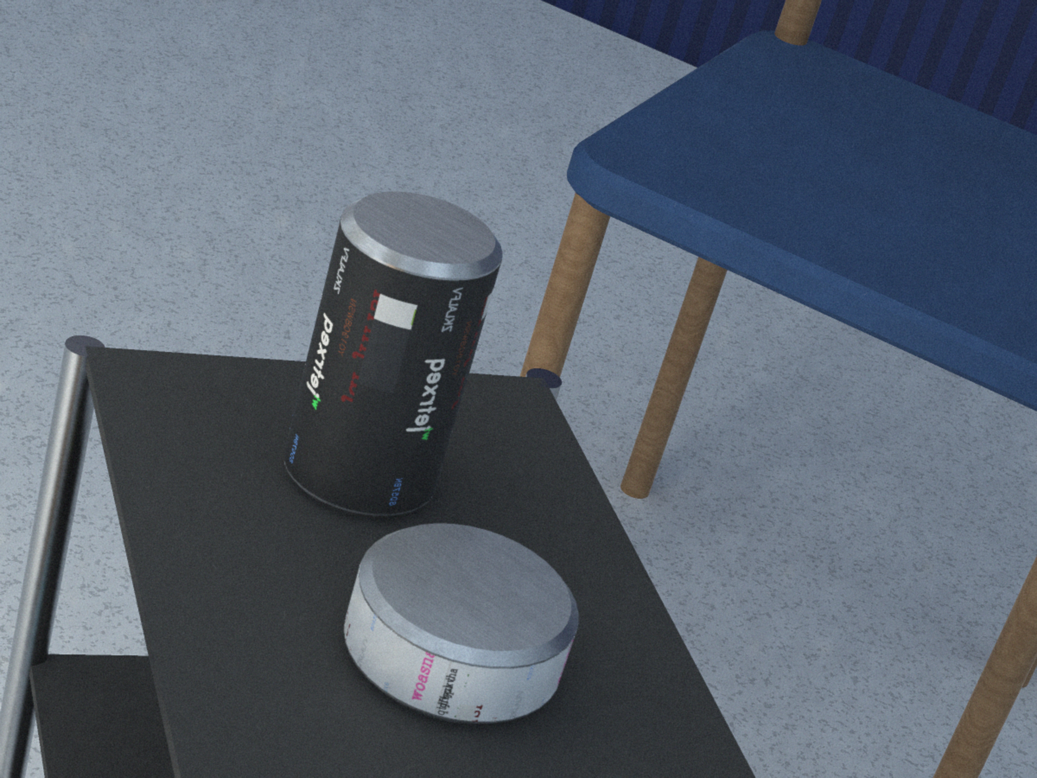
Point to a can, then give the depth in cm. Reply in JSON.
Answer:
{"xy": [391, 353], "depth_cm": 83.5}

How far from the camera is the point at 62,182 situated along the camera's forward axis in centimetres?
220.5

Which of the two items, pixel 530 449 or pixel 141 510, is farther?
pixel 530 449

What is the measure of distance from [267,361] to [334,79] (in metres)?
1.694

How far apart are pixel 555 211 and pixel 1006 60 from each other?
0.716 metres

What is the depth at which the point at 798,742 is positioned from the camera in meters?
1.717

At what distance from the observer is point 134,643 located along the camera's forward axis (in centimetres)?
160.9

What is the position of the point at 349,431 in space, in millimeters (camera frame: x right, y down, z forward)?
(-68, 17, 856)

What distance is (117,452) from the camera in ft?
2.866

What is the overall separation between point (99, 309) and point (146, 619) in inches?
49.63

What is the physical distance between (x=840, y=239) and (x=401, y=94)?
1.280 m

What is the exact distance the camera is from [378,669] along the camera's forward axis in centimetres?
77.9

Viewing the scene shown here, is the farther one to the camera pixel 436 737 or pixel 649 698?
pixel 649 698

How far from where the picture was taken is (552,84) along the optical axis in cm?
278.7

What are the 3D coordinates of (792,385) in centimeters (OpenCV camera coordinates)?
(28.9, -0.3, 224.0)

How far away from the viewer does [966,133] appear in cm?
167.1

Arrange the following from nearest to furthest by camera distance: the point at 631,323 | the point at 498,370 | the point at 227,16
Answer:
1. the point at 498,370
2. the point at 631,323
3. the point at 227,16

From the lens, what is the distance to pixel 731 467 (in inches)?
81.25
